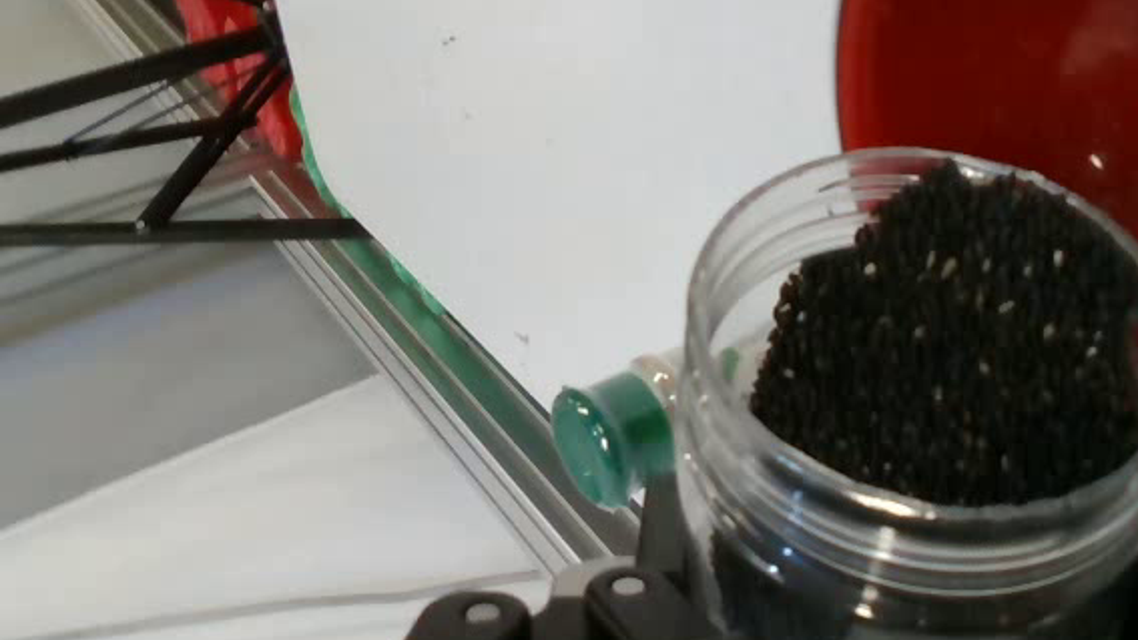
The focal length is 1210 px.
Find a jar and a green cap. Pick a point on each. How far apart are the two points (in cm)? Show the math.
Jar: pixel (916, 610), depth ≈ 13.5 cm
Green cap: pixel (613, 434), depth ≈ 34.2 cm
Difference across the image ≈ 3.9 cm
Depth difference = 34.2 − 13.5 = 20.7 cm
Total distance = √(difference across the image² + depth difference²) = √(3.9² + 20.7²) = 21.1 cm
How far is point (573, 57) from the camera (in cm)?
48.9
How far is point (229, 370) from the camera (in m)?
1.052
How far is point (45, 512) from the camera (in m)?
0.923
